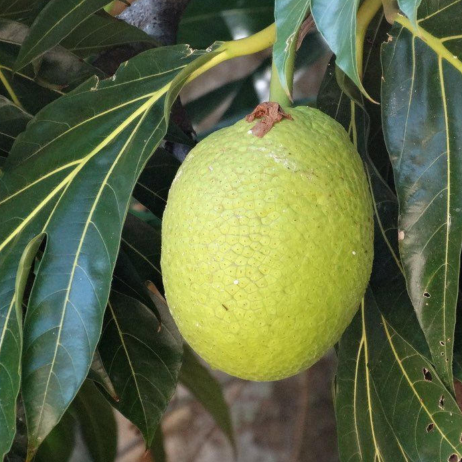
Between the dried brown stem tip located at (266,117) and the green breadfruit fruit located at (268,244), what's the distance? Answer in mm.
roughly 99 millimetres
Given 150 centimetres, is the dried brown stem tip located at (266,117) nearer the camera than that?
yes
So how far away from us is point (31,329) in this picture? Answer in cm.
roughly 71.6 centimetres
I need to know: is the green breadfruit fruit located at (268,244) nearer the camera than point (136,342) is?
yes
